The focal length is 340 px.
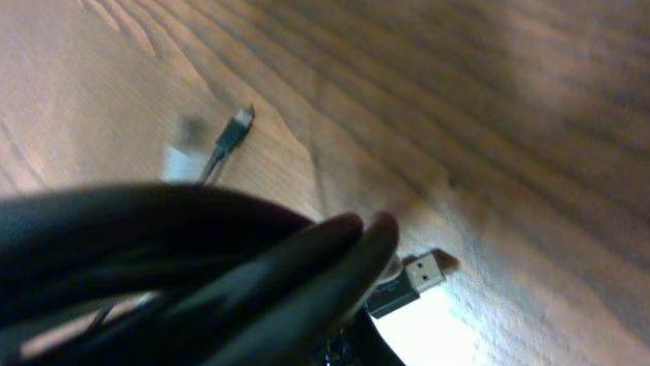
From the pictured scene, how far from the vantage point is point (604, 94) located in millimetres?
111

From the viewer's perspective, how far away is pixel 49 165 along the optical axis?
0.34 meters

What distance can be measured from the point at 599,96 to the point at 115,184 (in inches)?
12.11

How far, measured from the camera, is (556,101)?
117mm

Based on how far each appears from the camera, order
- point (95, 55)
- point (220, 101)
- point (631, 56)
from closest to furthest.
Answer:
point (631, 56) → point (220, 101) → point (95, 55)

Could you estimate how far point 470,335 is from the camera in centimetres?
13.1

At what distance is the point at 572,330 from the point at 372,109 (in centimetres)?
11.1

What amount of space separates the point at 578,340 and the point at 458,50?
0.11m

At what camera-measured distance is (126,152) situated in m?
0.26

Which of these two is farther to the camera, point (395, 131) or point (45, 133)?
point (45, 133)

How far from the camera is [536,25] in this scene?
0.396 ft

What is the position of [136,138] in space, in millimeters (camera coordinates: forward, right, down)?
(255, -145, -34)

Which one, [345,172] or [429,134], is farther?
[345,172]

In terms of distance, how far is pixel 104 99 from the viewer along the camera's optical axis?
0.28 m

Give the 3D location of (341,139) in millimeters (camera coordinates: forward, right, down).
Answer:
(161, 8, -21)

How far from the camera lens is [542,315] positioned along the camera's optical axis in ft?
0.39

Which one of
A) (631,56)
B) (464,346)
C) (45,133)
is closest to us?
(631,56)

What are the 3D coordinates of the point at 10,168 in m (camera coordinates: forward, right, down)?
(0.399, -0.382, -0.018)

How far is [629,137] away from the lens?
107 millimetres

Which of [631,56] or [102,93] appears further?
[102,93]

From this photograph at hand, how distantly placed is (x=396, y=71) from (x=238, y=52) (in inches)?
3.96

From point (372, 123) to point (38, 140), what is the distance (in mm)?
389
